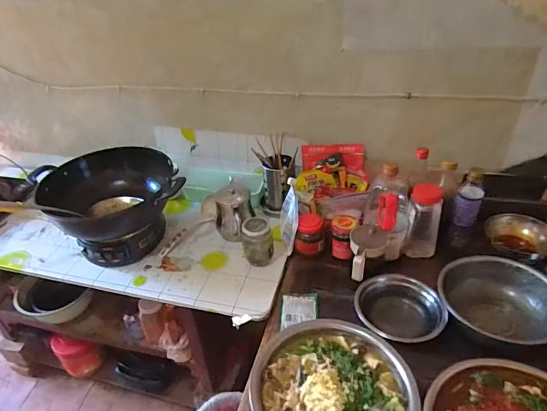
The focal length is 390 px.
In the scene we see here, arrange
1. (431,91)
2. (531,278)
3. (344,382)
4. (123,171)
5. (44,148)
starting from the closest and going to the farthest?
(344,382), (531,278), (431,91), (123,171), (44,148)

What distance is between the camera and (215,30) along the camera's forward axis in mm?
1057

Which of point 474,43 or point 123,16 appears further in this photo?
point 123,16

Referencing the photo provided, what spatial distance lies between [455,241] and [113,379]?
132.1 centimetres

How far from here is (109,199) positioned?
44.62 inches

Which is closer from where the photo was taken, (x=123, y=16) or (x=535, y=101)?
(x=535, y=101)

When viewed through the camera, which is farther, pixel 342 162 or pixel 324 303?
pixel 342 162

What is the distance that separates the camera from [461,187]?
103.0 centimetres

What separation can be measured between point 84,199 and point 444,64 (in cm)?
103.0

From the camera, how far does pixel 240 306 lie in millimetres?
950

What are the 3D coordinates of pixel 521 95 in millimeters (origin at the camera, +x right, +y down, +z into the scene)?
(589, -261, 969)

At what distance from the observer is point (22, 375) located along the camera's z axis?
1.553m

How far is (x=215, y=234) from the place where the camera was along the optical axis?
3.856ft

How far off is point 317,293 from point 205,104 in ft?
2.179

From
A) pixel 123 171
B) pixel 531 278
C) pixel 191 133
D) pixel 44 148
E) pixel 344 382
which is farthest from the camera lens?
pixel 44 148

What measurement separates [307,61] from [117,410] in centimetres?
142.8

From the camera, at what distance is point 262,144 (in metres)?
1.226

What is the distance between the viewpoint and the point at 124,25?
1130mm

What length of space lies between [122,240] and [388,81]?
0.829m

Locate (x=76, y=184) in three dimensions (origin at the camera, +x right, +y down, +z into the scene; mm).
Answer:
(-572, -59, 1082)

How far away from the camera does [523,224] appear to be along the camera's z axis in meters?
1.084

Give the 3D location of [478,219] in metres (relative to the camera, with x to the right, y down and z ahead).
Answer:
(0.535, 0.036, 1.057)

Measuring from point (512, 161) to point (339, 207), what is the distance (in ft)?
1.508
